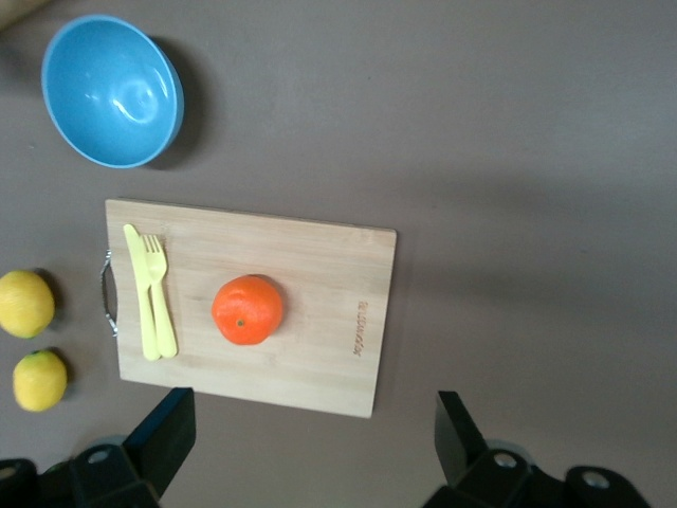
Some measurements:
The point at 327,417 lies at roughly 0.530 m from the camera.
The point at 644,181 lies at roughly 0.412 m from the camera.
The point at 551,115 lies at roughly 0.403 m from the camera.
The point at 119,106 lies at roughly 0.427 m from the camera.
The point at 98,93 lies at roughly 0.419 m from the camera.
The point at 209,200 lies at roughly 0.464 m from the camera.
